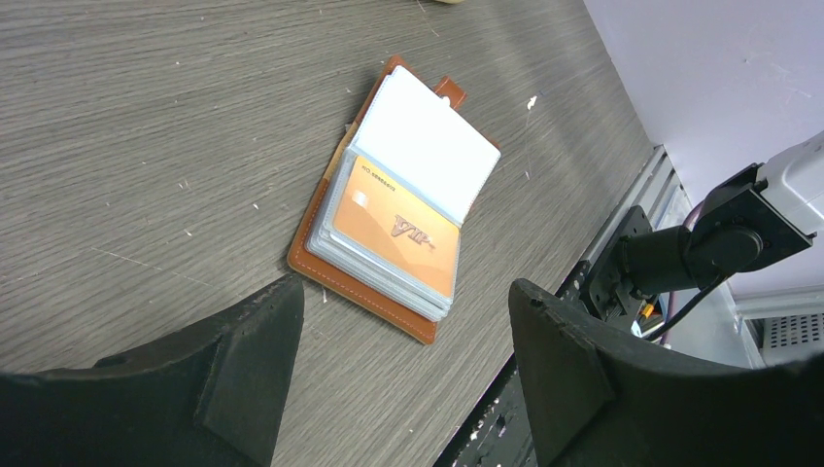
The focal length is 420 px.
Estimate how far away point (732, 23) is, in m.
0.530
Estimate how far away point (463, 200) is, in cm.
28.4
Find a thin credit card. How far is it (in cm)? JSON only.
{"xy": [385, 218], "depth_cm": 23.7}
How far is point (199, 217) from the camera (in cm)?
19.0
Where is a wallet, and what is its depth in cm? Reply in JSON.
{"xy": [376, 245], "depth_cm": 22.5}
